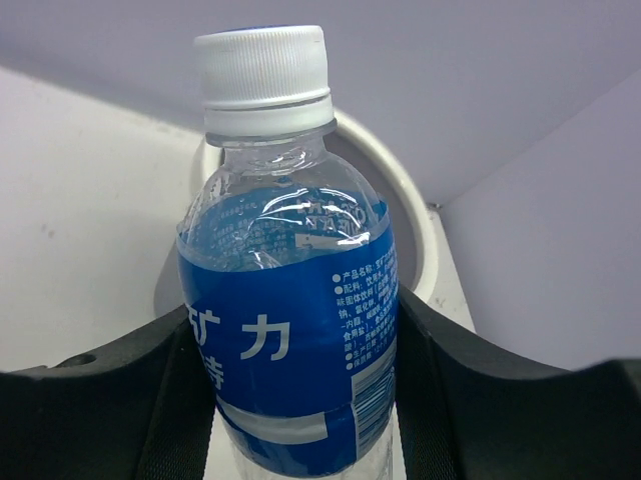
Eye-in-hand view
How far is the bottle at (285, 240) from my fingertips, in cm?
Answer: About 7.0 cm from the bottle at (285, 240).
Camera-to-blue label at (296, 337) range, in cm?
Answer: Maybe 8.3 cm.
